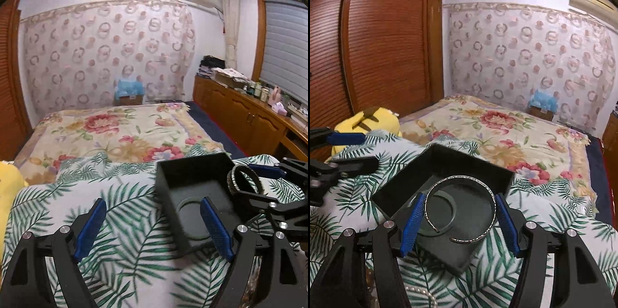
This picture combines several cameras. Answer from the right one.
Which one is closer up, the point at [459, 63] or the point at [534, 77]?
The point at [534, 77].
farther from camera: the point at [371, 117] than the point at [425, 204]? (Y/N)
Y.
Give me the direct distance from the point at [371, 117] to the point at [425, 204].
67.5 cm.
If you measured from the camera, would the point at [413, 109] or the point at [491, 177] be closer?
The point at [491, 177].
distance from camera to the point at [512, 77]?
163.4 cm.
How much distance lies between the point at [534, 77] and the point at [413, 109], point to point?
147.9 cm.
How long would a straight line from the point at [512, 77] to the point at [459, 63] be?
78.1 cm.
